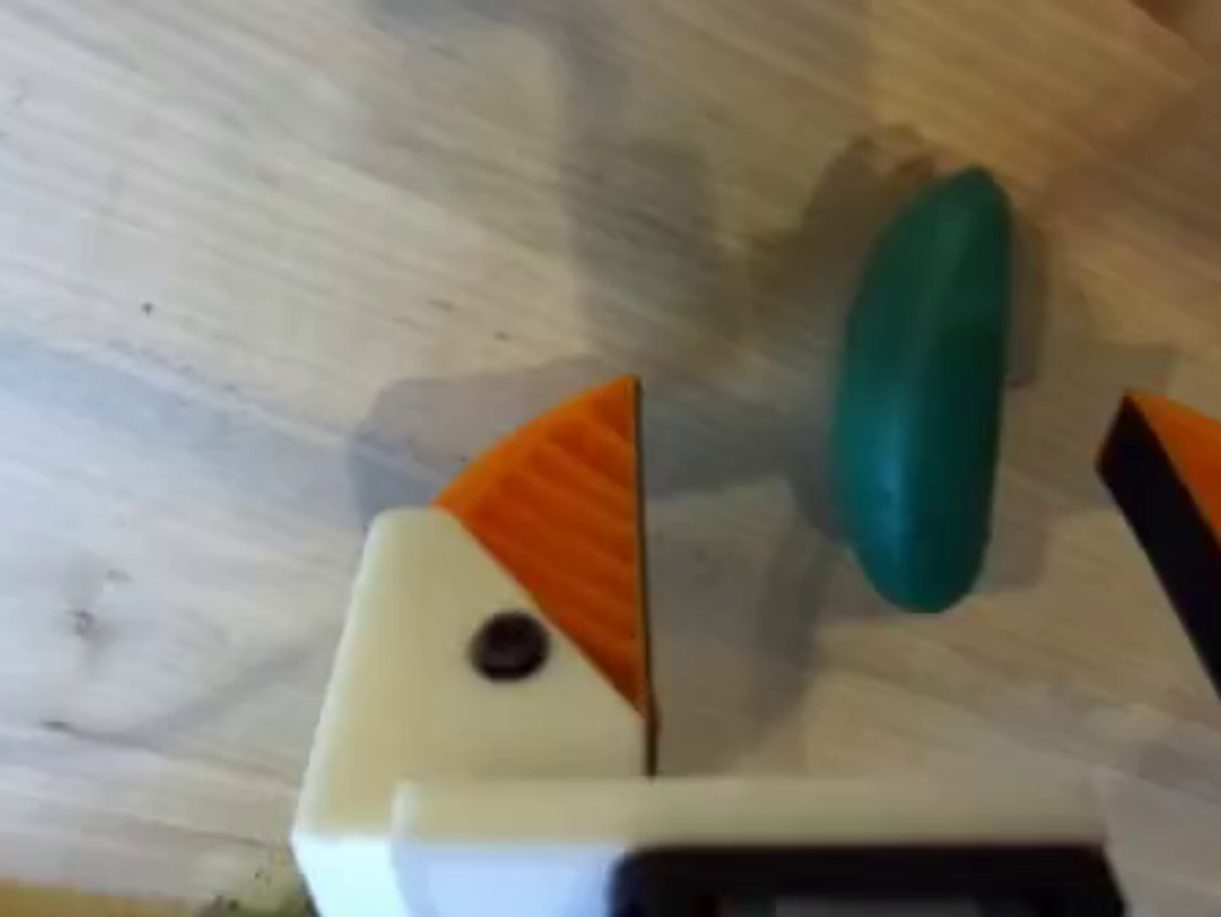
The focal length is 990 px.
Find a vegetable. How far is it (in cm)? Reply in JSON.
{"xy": [923, 386], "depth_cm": 18.5}
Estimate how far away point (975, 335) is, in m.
0.18
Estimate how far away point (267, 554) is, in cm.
20.0
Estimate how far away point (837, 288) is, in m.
0.21
